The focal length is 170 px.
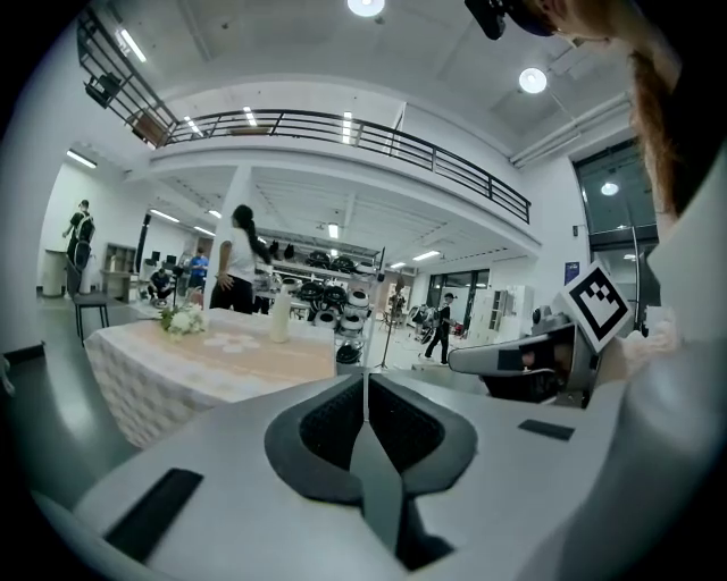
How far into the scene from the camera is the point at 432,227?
11.279ft

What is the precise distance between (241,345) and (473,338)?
4.562 meters

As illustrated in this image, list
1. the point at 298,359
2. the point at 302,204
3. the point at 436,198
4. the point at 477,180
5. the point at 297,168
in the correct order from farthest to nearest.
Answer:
the point at 302,204, the point at 477,180, the point at 436,198, the point at 297,168, the point at 298,359

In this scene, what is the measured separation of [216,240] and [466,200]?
138.86 inches

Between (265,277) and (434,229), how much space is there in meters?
3.378

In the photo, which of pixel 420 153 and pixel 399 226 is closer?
pixel 420 153

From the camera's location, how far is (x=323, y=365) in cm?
48.0

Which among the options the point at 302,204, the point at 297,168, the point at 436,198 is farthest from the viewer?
the point at 302,204

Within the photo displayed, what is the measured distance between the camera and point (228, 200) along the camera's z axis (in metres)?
1.711

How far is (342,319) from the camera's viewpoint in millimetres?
2240

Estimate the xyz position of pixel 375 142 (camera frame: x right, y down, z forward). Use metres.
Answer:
(0.165, -2.341, 2.218)

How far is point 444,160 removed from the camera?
2421mm

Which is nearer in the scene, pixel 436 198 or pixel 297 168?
pixel 297 168

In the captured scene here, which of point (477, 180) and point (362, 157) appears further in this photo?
point (477, 180)

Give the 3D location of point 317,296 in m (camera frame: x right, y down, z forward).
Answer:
(-0.589, 0.082, 2.085)

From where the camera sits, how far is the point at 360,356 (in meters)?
2.506

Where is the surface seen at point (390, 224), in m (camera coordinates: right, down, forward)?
(0.560, -1.474, 3.658)

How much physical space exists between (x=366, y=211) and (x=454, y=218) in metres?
1.720

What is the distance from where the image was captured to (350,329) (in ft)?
7.084

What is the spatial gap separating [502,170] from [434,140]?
6.045 ft

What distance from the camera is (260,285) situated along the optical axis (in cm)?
200.3

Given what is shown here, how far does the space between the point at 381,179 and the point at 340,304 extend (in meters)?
1.736

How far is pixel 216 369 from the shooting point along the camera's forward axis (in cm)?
30.4
